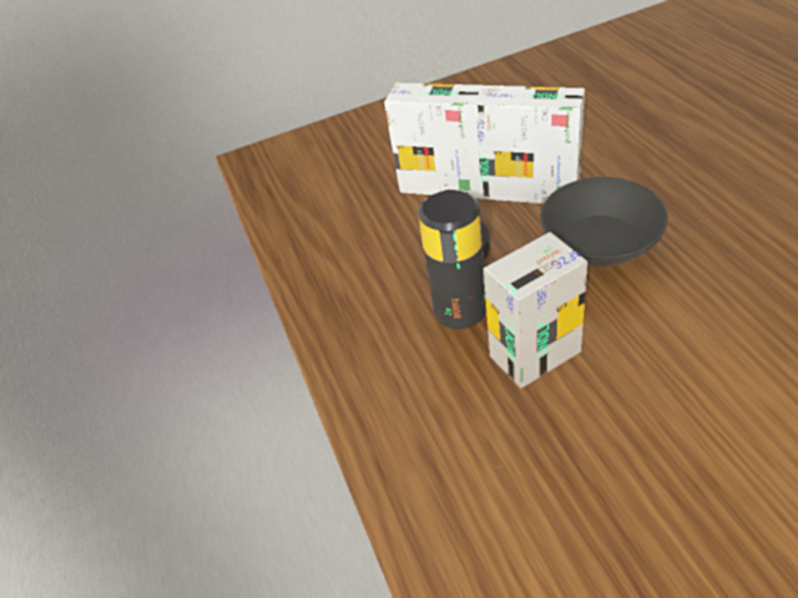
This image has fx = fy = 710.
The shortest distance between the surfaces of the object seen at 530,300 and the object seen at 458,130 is 17 centimeters.
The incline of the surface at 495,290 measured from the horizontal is 90°.
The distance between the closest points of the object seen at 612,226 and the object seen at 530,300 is 6 centimeters.
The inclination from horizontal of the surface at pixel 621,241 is 0°.
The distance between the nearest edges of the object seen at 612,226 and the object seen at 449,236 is 8 centimeters.
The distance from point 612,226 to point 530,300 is 24 centimeters.
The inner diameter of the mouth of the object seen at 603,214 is 12 centimeters.
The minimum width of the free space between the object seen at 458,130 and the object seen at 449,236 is 15 centimeters.
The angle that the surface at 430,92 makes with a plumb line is 90°.
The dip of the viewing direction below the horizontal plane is 46°.
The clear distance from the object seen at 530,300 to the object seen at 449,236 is 4 centimeters.
